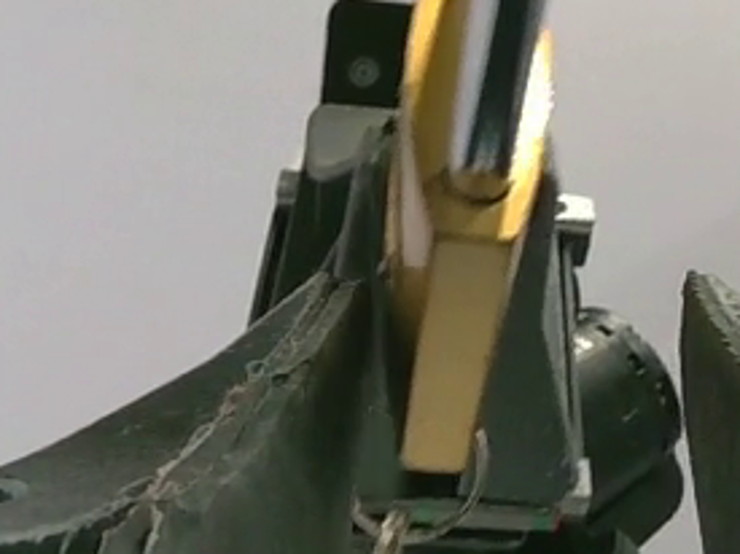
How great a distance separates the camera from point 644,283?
2.398ft

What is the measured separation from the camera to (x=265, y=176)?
752 millimetres

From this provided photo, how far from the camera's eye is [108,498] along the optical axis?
0.076m

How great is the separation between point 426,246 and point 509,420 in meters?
0.064

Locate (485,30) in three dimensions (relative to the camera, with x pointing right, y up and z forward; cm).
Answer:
(1.2, 2.6, 10.7)

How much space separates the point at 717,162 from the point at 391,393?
0.646 meters

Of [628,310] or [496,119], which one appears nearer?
[496,119]

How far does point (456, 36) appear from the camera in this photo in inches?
4.62

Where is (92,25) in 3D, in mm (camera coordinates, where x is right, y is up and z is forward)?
(-194, 179, 767)

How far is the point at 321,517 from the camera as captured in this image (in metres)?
0.115

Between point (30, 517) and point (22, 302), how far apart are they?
0.715 meters

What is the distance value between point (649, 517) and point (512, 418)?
0.558 ft

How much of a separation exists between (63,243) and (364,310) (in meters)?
0.650

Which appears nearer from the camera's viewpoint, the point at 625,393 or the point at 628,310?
the point at 625,393

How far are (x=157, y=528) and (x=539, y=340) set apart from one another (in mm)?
108

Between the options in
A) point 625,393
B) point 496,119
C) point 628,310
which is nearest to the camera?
point 496,119

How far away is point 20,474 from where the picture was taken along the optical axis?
0.277 feet

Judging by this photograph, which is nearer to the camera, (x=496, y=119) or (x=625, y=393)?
(x=496, y=119)

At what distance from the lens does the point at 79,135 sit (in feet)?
2.496

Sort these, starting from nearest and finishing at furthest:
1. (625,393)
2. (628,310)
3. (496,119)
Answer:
(496,119) < (625,393) < (628,310)

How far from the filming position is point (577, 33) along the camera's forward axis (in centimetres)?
74.6

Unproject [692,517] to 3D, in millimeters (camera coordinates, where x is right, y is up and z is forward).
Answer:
(223, -166, 722)

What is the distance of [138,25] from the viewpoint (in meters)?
0.765
